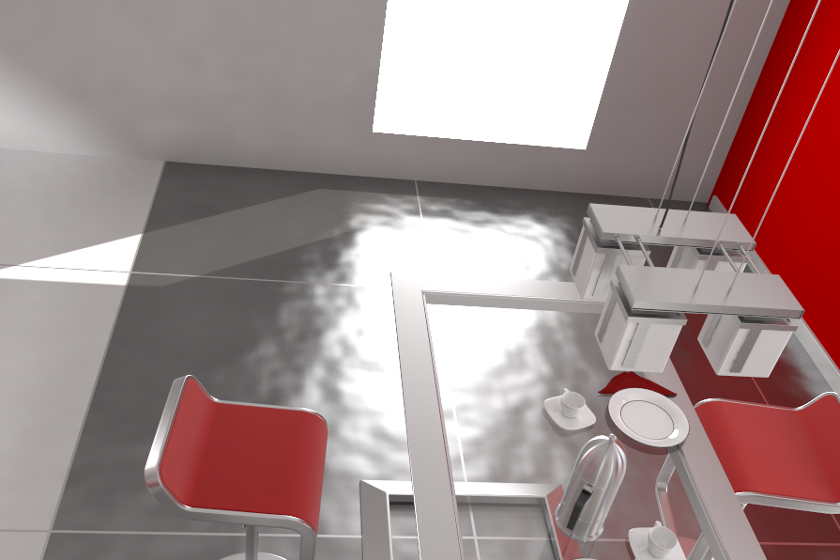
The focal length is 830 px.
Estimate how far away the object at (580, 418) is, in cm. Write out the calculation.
Endpoints: (543, 404), (595, 422)
Real size ≈ 14.3 cm
Apparent size = √((595 - 543)² + (422 - 404)²) = 55 px
Depth = focal length × real size / apparent size = 830 × 14.3 / 55 = 215.8 cm
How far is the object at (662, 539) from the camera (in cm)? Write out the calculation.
Endpoints: (670, 529), (651, 554)
Real size ≈ 6.9 cm
Apparent size = √((670 - 651)² + (554 - 529)²) = 31 px
Depth = focal length × real size / apparent size = 830 × 6.9 / 31 = 184.7 cm
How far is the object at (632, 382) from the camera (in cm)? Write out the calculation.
Endpoints: (600, 390), (676, 393)
Real size ≈ 21.2 cm
Apparent size = √((676 - 600)² + (393 - 390)²) = 76 px
Depth = focal length × real size / apparent size = 830 × 21.2 / 76 = 231.5 cm
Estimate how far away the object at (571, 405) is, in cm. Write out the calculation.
Endpoints: (567, 389), (567, 417)
Real size ≈ 7.5 cm
Apparent size = 417 - 389 = 28 px
Depth = focal length × real size / apparent size = 830 × 7.5 / 28 = 222.3 cm
